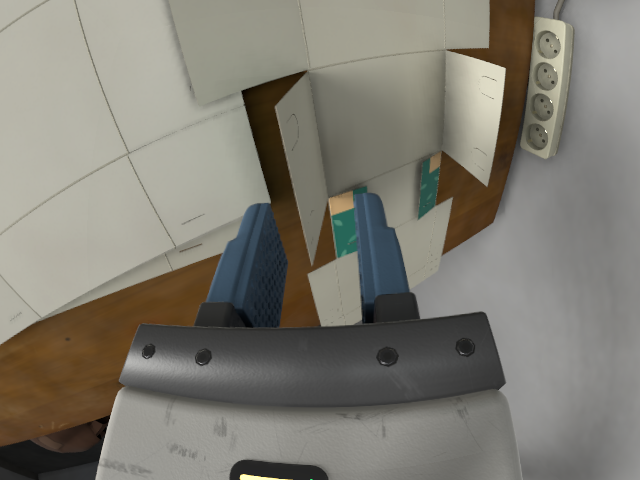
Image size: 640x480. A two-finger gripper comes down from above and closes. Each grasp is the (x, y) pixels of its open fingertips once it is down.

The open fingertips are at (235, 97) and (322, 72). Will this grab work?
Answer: No

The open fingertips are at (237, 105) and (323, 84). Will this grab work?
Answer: No

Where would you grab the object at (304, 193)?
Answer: [[256, 184], [326, 155]]

